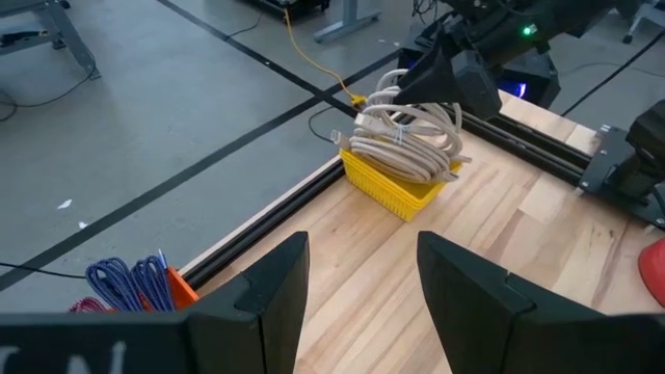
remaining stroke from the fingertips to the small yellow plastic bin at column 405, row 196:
13.4in.
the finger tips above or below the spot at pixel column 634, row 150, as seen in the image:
Below.
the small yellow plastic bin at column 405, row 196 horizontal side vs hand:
Right.
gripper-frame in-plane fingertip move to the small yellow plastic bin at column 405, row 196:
Right 3.4in, down 4.5in.
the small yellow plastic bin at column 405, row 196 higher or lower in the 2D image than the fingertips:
Higher.
